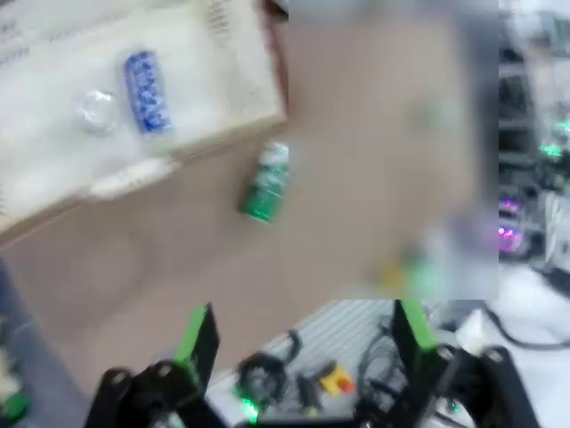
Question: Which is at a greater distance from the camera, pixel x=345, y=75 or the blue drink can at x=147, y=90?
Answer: pixel x=345, y=75

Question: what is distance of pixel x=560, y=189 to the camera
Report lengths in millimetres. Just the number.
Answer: 2049

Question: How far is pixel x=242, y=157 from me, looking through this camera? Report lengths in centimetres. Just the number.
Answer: 54.1

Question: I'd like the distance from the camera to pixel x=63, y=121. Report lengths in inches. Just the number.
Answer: 15.1

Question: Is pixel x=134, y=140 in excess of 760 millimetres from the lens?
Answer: No.

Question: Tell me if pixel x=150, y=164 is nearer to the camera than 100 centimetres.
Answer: Yes.

